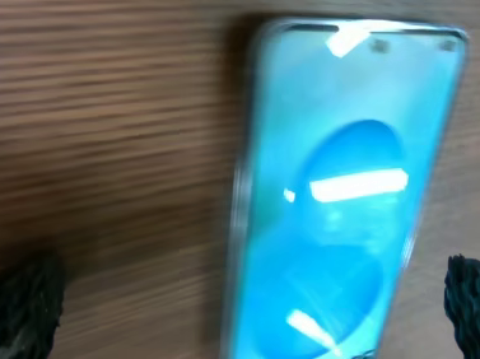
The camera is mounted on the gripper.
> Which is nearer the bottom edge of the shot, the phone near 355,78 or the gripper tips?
The gripper tips
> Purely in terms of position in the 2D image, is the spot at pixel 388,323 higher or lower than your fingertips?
Lower
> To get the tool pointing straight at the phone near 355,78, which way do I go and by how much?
Right 0.025 metres, up 0.038 metres
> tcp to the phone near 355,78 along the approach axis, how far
~0.030 metres
